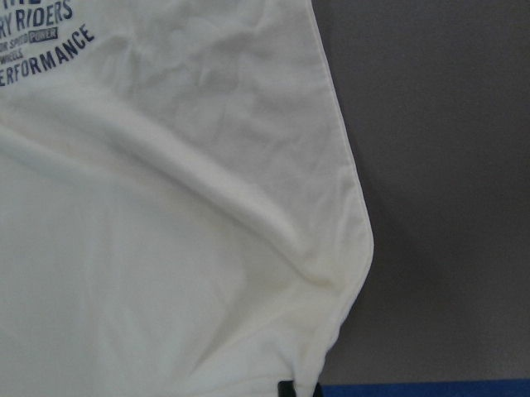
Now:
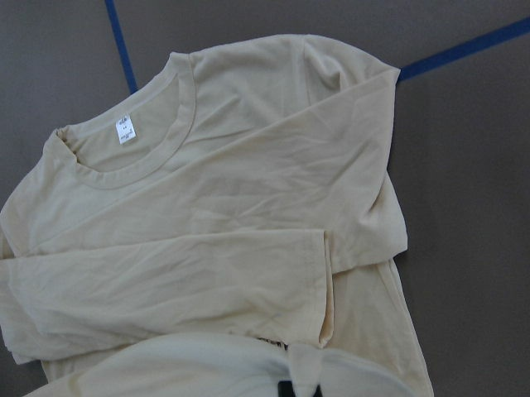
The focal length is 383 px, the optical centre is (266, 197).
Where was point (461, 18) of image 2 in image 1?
out of view
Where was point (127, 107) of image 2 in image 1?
out of view
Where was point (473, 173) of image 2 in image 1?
out of view
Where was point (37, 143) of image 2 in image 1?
out of view
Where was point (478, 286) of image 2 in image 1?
out of view
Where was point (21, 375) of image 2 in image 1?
out of view
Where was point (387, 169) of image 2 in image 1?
out of view
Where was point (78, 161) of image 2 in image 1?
out of view
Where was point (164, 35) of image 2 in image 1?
out of view
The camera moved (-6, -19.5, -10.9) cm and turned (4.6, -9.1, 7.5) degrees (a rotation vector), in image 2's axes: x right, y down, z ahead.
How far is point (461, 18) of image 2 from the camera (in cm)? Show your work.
Match in image 1: out of view, so can't triangulate
Estimated depth ≈ 28.2 cm
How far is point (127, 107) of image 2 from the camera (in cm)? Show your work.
Match in image 1: out of view, so can't triangulate
Estimated depth ≈ 39.4 cm
